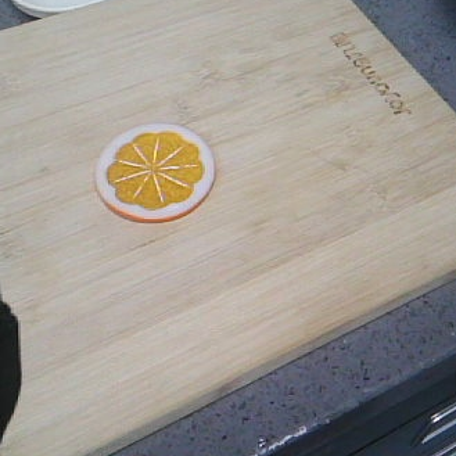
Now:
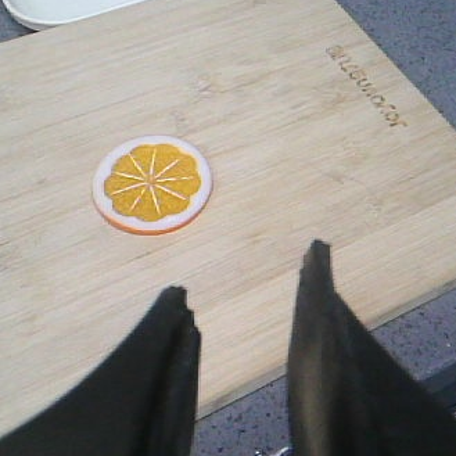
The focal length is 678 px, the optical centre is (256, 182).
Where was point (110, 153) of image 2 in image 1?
[113, 141]
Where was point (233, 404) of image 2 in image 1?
[237, 391]
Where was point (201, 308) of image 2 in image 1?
[205, 296]
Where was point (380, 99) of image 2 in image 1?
[384, 86]
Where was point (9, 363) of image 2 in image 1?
hidden
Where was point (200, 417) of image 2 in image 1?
[203, 406]
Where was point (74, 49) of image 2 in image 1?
[76, 36]
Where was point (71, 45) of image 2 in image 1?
[73, 32]
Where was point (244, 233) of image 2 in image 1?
[248, 221]
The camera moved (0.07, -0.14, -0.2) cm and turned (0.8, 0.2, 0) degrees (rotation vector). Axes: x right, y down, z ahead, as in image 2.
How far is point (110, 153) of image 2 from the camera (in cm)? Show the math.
In image 1: (113, 141)
Lens distortion: small
With the camera's turn undone = (113, 141) rotated by (-0.8, -0.2, 0) degrees = (111, 150)
Parallax in y = 150 − 153 = -3 px, too small to triangulate
Depth by eye ≈ 34.0 cm
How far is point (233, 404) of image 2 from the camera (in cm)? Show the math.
In image 1: (237, 391)
Lens distortion: small
With the camera's turn undone = (237, 391) rotated by (-0.8, -0.2, 0) degrees = (235, 401)
Parallax in y = 401 − 404 = -3 px, too small to triangulate
Depth by eye ≈ 28.0 cm
